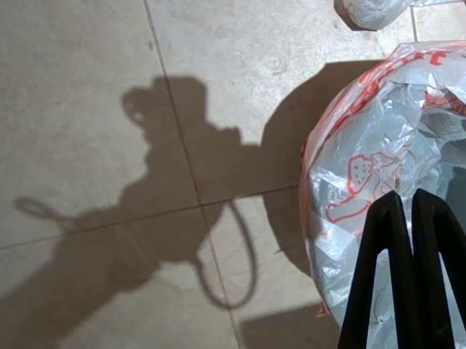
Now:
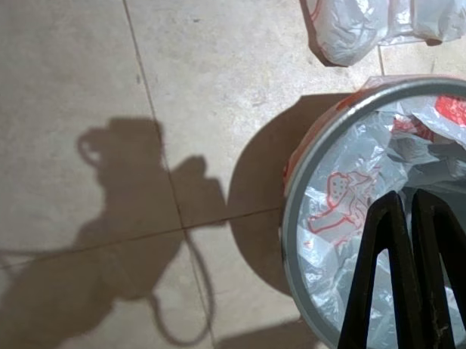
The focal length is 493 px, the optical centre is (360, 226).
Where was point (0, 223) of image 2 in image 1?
[13, 198]
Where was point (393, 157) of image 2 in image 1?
[425, 133]
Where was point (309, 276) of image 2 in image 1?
[326, 269]
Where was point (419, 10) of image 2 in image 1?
out of view
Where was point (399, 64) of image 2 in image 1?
[434, 28]
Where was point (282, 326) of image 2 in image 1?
[305, 309]
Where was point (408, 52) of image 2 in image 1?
[445, 14]
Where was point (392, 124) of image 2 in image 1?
[423, 99]
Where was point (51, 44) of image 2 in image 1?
[58, 7]
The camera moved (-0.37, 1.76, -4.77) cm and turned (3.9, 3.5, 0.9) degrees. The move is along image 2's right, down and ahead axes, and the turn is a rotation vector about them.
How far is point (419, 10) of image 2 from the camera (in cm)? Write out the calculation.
Match in image 1: out of view, so can't triangulate
Depth ≈ 60.5 cm
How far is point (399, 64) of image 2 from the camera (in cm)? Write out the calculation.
Match in image 1: (434, 28)
Lens distortion: small
Corrected for the turn = (434, 28) rotated by (-3.9, -3.5, -0.9) degrees = (399, 66)
Shift in y = 66 − 64 = 2 px, too small to triangulate
Depth ≈ 69.4 cm
